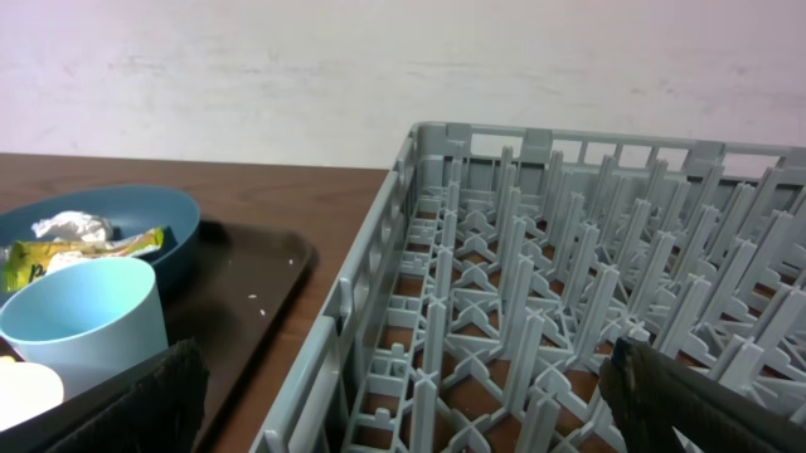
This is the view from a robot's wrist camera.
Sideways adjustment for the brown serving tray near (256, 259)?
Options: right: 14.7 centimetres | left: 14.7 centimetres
left: 14.7 centimetres

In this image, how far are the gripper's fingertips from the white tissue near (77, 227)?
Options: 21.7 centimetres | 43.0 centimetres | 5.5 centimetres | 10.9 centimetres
43.0 centimetres

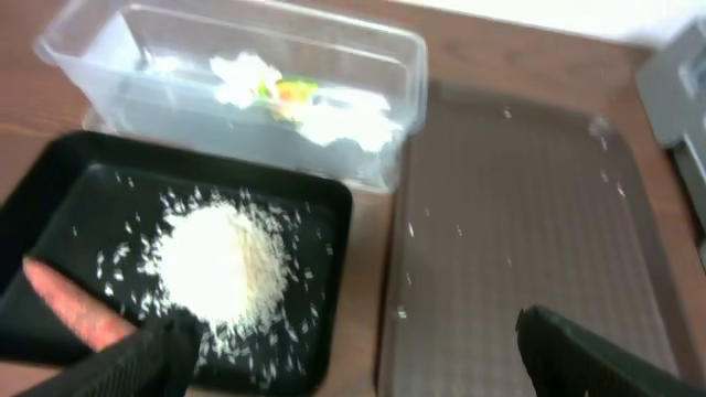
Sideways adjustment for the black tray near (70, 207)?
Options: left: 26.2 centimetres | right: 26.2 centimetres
left: 26.2 centimetres

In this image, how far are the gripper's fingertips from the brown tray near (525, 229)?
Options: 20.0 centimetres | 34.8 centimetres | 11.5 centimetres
34.8 centimetres

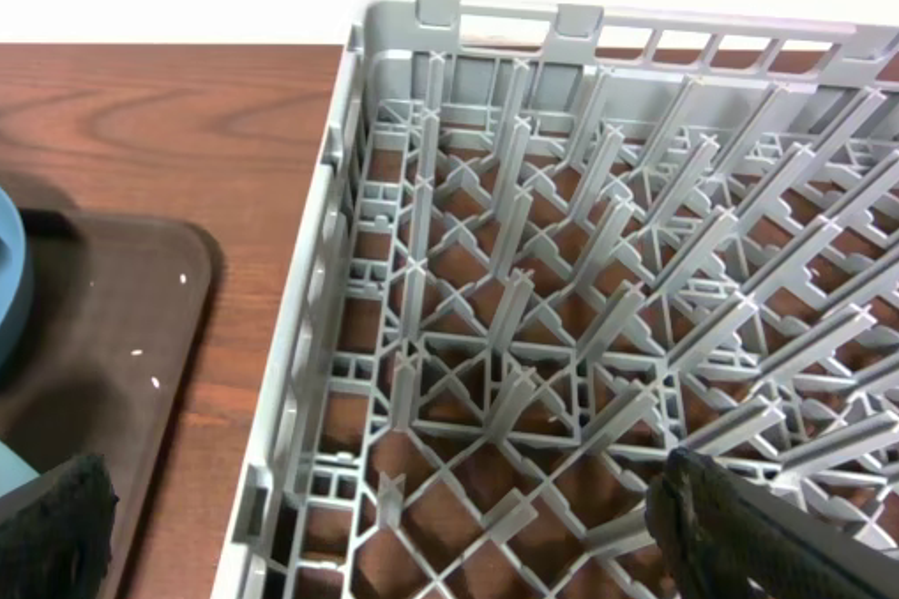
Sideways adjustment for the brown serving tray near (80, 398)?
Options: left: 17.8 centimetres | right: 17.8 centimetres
left: 17.8 centimetres

